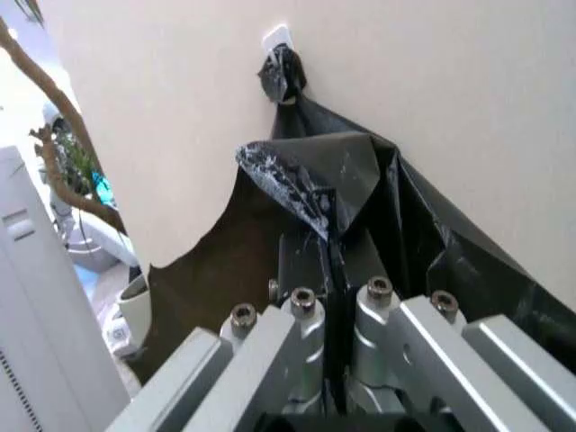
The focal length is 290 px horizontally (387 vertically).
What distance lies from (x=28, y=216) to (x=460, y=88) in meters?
1.41

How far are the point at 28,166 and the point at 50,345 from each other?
526mm

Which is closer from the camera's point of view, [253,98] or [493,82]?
[493,82]

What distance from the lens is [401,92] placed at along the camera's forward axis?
442mm

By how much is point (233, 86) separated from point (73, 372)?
117.3cm

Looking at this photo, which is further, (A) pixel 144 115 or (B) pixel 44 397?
(B) pixel 44 397

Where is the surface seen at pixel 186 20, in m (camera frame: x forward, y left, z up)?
(0.548, 0.186, 0.280)

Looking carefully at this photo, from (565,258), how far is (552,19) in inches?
9.67

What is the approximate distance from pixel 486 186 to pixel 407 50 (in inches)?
7.54

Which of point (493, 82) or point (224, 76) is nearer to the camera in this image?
point (493, 82)

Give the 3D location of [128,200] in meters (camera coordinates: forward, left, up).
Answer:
(0.735, 0.396, 0.033)

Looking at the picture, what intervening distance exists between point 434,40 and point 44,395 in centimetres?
147.4

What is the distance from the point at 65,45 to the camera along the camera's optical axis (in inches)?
26.61

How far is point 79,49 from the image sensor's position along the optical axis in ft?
2.18

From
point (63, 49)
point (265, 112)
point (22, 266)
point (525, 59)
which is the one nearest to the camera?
point (525, 59)

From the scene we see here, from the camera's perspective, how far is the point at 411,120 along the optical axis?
1.462 ft

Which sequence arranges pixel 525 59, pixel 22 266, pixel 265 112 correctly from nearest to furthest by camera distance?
pixel 525 59 → pixel 265 112 → pixel 22 266

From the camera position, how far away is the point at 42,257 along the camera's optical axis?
44.24 inches

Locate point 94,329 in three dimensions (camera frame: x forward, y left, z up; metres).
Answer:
(1.248, 0.824, -0.363)

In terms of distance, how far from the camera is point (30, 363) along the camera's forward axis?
105.9 centimetres

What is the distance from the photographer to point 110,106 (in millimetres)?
675

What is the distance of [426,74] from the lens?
423mm

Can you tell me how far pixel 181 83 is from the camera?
0.59 meters
